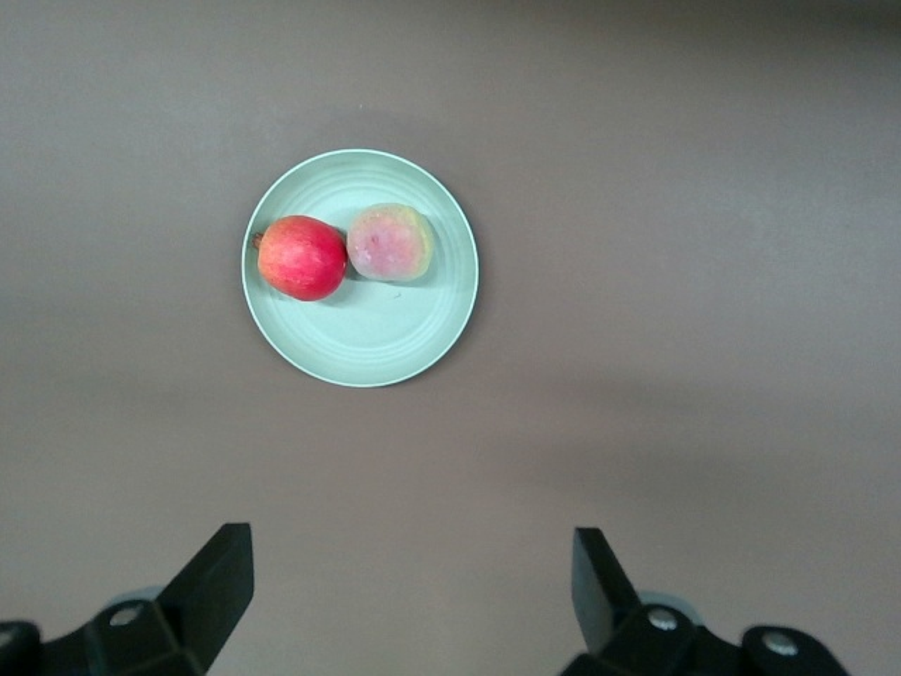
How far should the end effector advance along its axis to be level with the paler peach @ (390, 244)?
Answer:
Approx. 32.9 centimetres.
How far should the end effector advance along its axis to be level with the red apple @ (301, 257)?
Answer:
Approx. 32.8 centimetres.
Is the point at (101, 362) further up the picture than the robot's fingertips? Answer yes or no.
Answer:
Yes.
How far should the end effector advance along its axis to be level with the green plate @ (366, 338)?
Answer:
Approx. 39.3 centimetres.
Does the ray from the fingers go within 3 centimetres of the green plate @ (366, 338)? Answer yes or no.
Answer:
No.
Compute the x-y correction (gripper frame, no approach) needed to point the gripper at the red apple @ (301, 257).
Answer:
Left 11.9 centimetres and up 9.6 centimetres.
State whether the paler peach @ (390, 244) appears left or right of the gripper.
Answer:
Left.
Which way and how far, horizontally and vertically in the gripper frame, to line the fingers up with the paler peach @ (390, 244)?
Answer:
Left 4.2 centimetres and up 10.6 centimetres.
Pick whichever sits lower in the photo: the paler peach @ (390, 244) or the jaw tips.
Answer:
The jaw tips.
